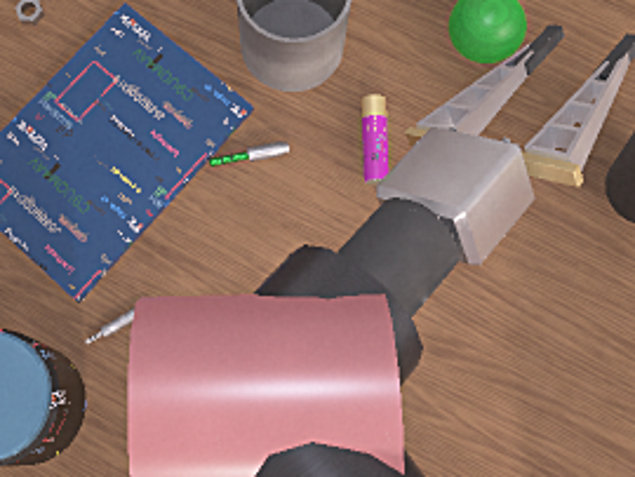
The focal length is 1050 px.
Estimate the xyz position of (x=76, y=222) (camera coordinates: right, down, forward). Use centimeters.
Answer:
(-17.8, -1.1, 76.8)

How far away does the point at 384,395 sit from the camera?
0.460m

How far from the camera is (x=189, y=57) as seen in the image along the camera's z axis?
79.7 centimetres

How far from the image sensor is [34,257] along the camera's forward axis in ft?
2.499

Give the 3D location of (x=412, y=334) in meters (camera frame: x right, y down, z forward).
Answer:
(0.044, 0.044, 0.510)

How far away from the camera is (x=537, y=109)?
81.0 cm

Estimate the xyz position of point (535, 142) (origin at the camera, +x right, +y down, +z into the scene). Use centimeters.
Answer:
(11.6, -5.2, 57.6)

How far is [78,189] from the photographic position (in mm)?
773

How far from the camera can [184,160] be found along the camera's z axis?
0.780 metres

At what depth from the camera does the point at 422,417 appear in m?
0.763

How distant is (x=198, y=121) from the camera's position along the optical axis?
0.787 meters

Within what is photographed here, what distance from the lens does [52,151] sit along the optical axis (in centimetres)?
77.8
